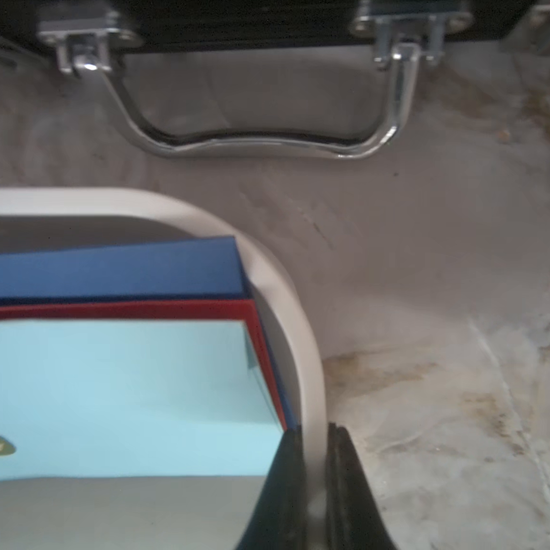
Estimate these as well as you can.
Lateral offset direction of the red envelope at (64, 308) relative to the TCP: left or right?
left
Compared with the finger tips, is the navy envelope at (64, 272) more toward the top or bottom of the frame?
top
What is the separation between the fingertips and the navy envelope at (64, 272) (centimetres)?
7.9
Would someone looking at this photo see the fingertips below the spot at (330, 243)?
yes
